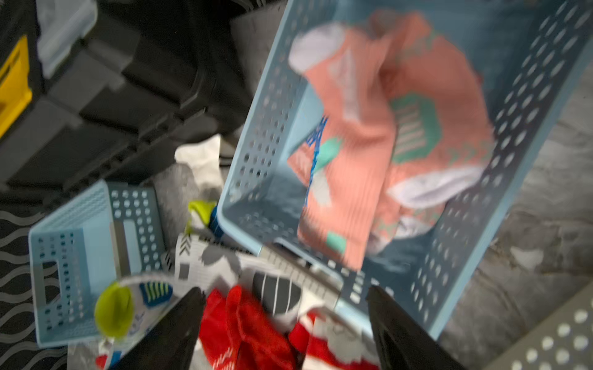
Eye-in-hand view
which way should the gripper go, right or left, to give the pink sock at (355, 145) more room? Left
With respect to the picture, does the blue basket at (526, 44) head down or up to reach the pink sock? Down
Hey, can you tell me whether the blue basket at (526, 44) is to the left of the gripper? Nope
